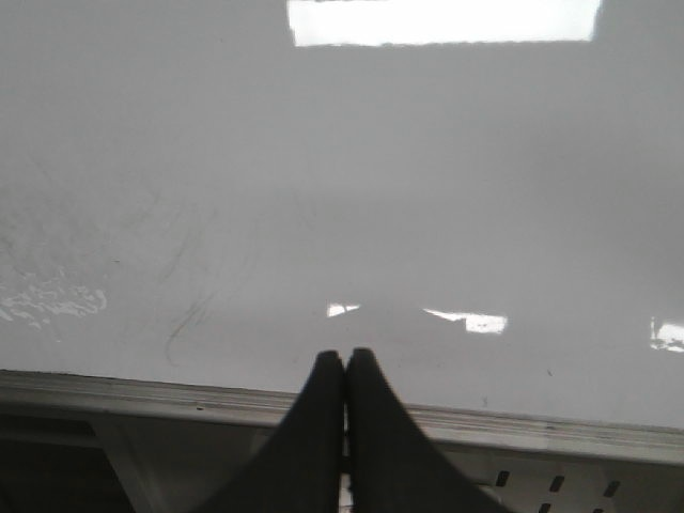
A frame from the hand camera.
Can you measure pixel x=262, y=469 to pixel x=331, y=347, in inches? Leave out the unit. 8.9
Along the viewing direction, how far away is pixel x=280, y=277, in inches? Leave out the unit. 11.8
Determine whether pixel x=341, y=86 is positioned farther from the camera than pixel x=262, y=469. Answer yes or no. Yes.
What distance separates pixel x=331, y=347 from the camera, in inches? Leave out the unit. 11.6
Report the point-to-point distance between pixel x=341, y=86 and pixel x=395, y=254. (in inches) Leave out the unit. 4.0
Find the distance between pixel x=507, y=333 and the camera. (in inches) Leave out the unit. 11.2
